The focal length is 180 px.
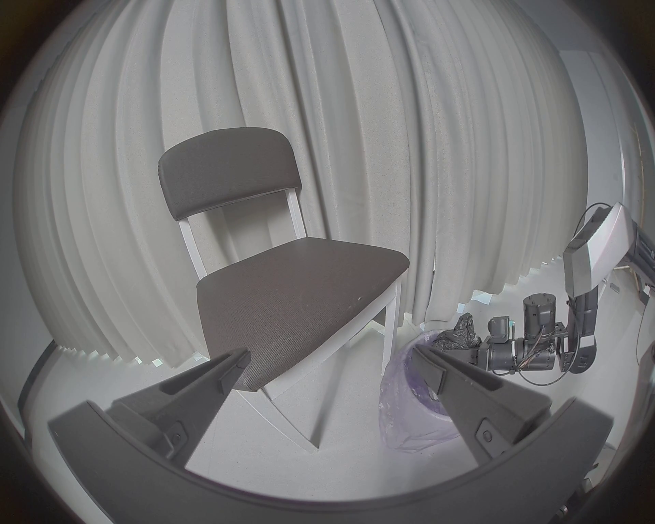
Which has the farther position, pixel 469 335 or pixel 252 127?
pixel 252 127

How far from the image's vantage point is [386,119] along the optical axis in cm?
40.4

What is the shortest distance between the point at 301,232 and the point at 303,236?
0.050 ft

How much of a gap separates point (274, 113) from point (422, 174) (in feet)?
1.630

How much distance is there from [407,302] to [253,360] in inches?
26.32

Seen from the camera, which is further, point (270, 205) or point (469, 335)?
point (270, 205)

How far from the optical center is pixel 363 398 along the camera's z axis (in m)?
0.458

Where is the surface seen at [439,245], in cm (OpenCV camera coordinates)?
(38.4, -5.5, 53.7)

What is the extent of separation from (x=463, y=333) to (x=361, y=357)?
42.3 cm

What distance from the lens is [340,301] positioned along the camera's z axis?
233 mm

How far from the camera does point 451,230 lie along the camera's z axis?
0.504 m

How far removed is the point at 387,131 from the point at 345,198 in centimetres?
23.8

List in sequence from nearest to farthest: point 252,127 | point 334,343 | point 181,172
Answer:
point 334,343, point 181,172, point 252,127

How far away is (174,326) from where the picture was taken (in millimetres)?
583

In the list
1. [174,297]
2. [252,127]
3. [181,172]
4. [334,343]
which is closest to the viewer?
[334,343]

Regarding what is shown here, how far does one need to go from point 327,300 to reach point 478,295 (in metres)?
0.994

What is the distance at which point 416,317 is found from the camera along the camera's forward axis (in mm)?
668

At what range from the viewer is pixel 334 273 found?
30.9cm

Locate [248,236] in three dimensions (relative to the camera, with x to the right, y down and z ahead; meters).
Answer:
(-0.264, -0.087, 0.565)

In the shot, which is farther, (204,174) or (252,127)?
(252,127)

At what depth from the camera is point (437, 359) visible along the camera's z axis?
6.6 cm

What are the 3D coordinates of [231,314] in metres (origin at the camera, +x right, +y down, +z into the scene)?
(-0.140, 0.078, 0.236)

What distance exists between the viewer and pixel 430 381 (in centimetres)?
6.7
